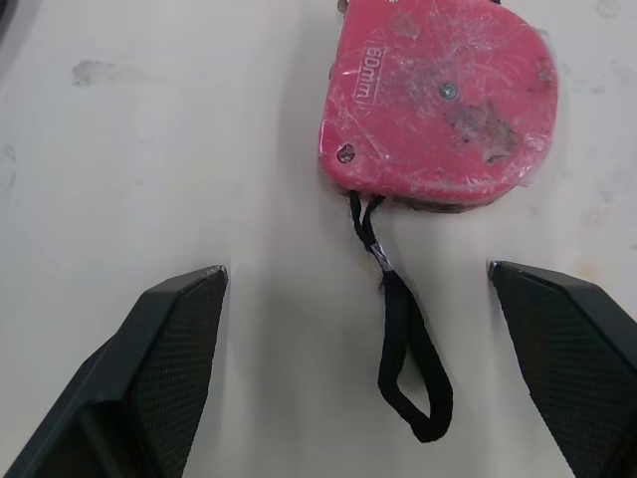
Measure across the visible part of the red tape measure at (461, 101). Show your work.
Real size ≈ 6.0 cm
Edge pixels: (329, 84), (555, 114)
Apparent size = √((555 - 329)² + (114 - 84)²) = 228 px
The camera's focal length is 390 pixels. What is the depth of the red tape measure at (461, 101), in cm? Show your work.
Depth = focal length × real size / apparent size = 390 × 6.0 / 228 = 10.3 cm
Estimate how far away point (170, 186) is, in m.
0.114
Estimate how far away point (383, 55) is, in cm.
10.4
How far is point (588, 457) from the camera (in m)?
0.066
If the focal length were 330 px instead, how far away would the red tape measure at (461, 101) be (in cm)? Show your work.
Depth = focal length × real size / apparent size = 330 × 6.0 / 228 = 8.7 cm
